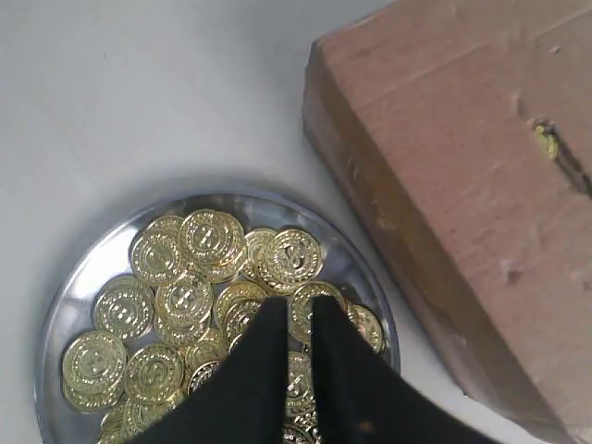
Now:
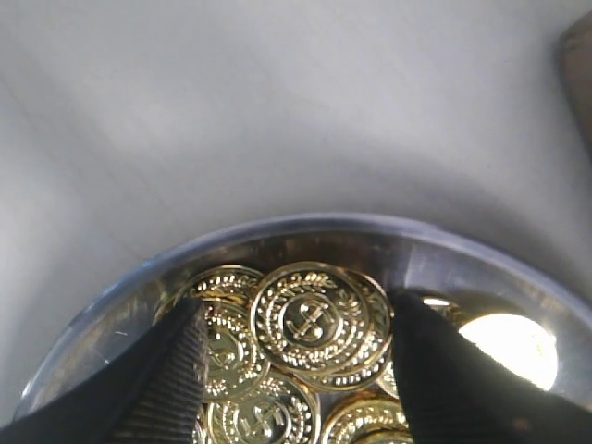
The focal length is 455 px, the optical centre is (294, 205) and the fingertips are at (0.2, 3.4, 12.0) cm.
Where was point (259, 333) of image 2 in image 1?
[182, 243]
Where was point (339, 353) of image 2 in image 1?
[220, 252]
